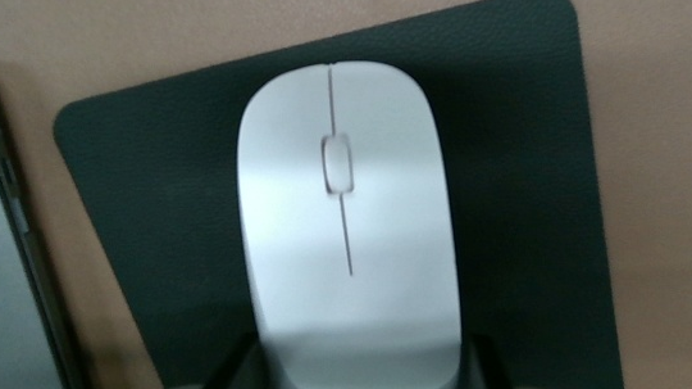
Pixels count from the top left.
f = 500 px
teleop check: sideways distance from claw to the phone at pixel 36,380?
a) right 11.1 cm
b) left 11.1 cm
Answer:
b
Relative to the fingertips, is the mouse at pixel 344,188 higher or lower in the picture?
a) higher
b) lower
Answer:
a
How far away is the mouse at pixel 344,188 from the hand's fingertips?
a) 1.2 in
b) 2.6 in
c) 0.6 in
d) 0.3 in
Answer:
b
